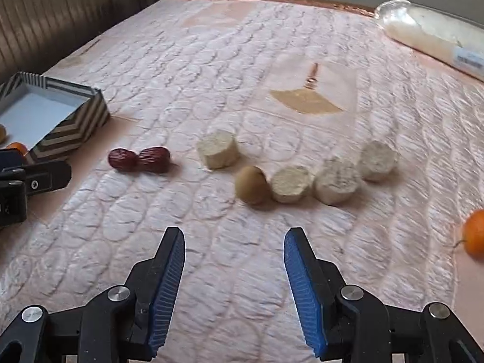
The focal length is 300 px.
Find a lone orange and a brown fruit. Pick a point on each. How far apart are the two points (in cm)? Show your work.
Lone orange: at (481, 232), depth ≈ 13.7 cm
Brown fruit: at (250, 185), depth ≈ 19.6 cm
Difference in the image plane ≈ 15.1 cm
Depth difference = 19.6 − 13.7 = 5.9 cm
Total distance = √(difference in the image plane² + depth difference²) = √(15.1² + 5.9²) = 16.2 cm
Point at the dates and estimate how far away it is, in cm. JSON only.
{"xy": [144, 159], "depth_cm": 22.9}
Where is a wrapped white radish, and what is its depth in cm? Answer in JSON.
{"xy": [469, 54], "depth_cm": 27.8}
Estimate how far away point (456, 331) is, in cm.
5.1
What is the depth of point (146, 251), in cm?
18.7
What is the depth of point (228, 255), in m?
0.181
